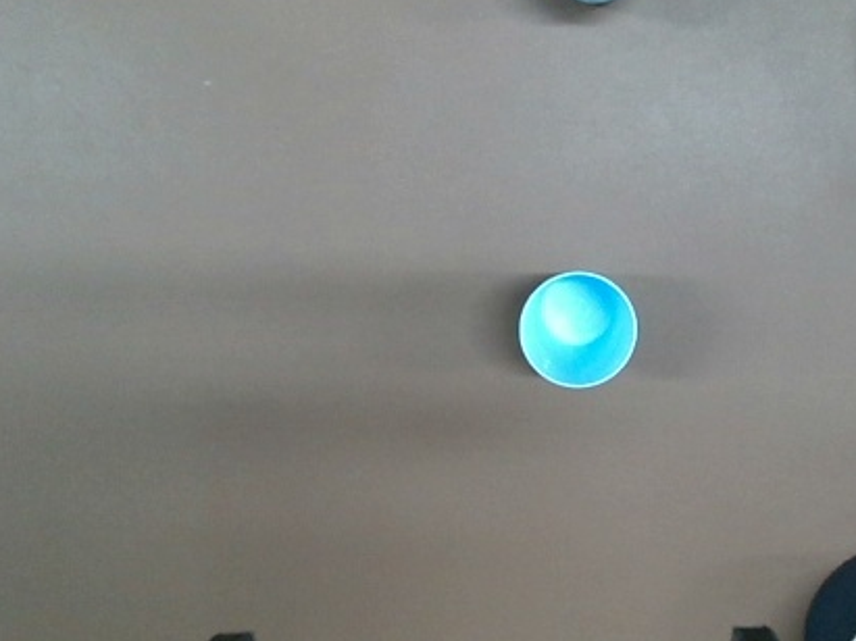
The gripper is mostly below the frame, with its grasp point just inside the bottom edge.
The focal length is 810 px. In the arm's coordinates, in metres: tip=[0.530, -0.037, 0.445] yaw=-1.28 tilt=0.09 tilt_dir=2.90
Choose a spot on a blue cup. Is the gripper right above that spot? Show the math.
Blue cup: at (580, 323)
Going straight down, the gripper lands at: (558, 309)
Error right in the image ≈ 0.017 m
Error up in the image ≈ -0.010 m
Image right, in the arm's axes = (cos(yaw), sin(yaw)) = (cos(-1.28), sin(-1.28)) = (0.287, -0.958)
Image up, in the arm's axes = (-sin(yaw), cos(yaw)) = (0.958, 0.287)
Move = error right · image right + error up · image up = 0.017 · (0.287, -0.958) + (-0.010) · (0.958, 0.287) = (-0.005, -0.019) m
Goal = tip + move = (0.530, -0.037) + (-0.005, -0.019) = (0.525, -0.056) m
Distance to move = √((-0.005)² + (-0.019)²) = 0.01965 m
Lined up (within 0.02 m)? 0.01965 < 0.02, so yes
